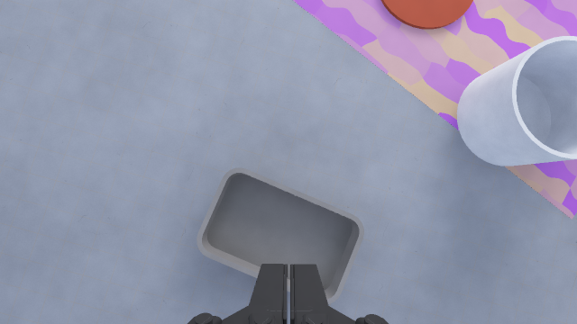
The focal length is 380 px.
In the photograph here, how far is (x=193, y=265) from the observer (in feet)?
1.038

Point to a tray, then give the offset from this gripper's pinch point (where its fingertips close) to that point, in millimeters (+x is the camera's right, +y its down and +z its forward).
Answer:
(279, 229), offset (-8, 14, 186)

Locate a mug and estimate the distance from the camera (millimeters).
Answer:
(537, 104), 339 millimeters

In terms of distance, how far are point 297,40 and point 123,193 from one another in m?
0.197

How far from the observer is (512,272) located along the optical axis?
1.084 ft

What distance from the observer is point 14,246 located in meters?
0.310

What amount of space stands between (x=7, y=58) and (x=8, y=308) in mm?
204

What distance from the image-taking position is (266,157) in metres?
0.327

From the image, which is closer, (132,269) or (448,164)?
(132,269)

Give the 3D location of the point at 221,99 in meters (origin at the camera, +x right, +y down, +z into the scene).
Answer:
(-0.058, -0.054, 0.328)

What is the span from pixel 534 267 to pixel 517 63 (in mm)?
181

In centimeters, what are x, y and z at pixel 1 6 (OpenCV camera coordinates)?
(-24.3, -13.2, 32.4)

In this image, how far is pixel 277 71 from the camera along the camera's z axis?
0.333m

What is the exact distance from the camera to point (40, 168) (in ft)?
1.036

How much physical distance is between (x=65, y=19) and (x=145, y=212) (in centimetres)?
17.9

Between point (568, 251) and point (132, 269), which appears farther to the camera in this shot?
point (568, 251)

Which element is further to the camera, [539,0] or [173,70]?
[539,0]

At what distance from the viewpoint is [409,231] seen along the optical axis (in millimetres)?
328

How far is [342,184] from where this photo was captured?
32.8 centimetres
